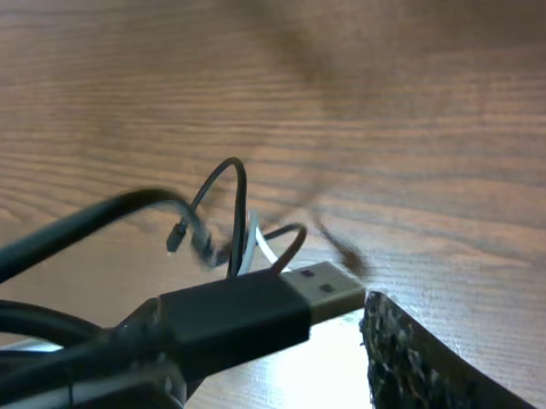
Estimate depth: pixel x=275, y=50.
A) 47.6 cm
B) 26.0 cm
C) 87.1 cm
B
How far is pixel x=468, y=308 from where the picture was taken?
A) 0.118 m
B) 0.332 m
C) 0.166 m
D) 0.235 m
D
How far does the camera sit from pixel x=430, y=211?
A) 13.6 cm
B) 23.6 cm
B
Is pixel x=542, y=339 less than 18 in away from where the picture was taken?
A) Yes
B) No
A
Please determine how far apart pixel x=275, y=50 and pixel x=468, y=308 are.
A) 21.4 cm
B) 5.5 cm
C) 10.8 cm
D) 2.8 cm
A
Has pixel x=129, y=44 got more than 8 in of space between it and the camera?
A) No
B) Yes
B
